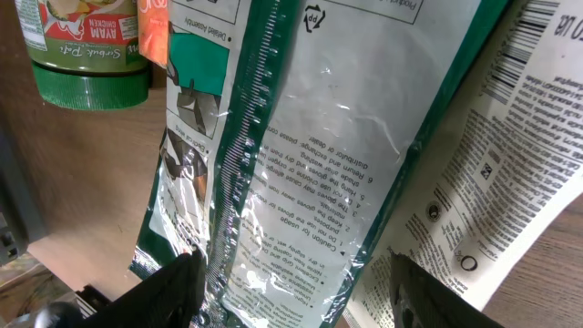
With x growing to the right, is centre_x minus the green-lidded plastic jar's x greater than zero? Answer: yes
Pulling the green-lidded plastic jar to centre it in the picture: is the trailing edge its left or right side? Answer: left
